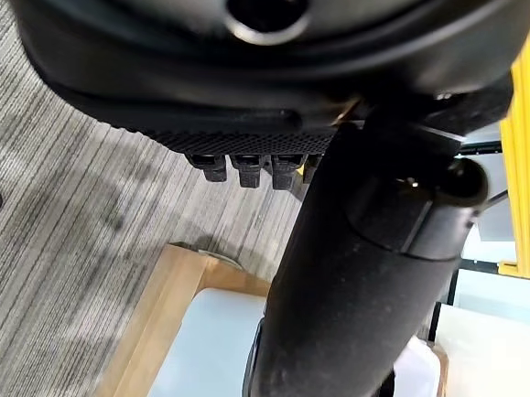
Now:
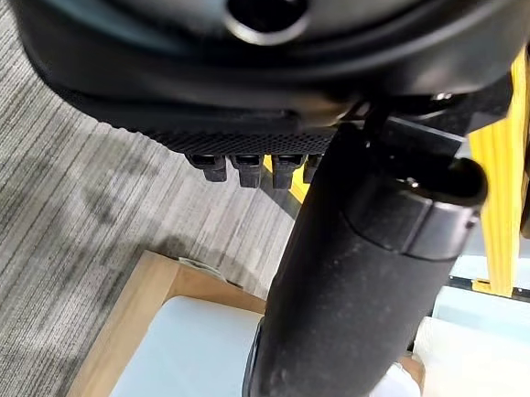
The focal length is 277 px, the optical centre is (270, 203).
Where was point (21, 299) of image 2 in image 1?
[51, 294]
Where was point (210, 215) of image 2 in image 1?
[227, 208]
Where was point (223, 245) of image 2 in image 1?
[241, 237]
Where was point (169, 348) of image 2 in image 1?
[197, 337]
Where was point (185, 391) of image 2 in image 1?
[216, 377]
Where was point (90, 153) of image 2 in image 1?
[109, 149]
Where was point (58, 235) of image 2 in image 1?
[82, 231]
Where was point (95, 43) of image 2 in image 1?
on the gripper
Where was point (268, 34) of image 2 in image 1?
on the gripper
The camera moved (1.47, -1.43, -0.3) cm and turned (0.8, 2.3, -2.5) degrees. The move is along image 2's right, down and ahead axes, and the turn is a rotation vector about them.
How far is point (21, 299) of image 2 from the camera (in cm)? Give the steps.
Match in image 1: (51, 294)
Lens distortion: small
With the camera's turn undone = (51, 294) rotated by (-0.8, -2.3, 2.5) degrees = (27, 291)
Shift in y = 291 - 299 = -8 px, too small to triangulate
Depth by eye ~ 45.3 cm
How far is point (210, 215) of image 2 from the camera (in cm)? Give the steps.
Match in image 1: (227, 208)
Lens distortion: small
With the camera's turn undone = (227, 208) rotated by (-0.8, -2.3, 2.5) degrees = (215, 210)
Shift in x = 215 - 210 = 5 px, too small to triangulate
Depth by eye ~ 70.8 cm
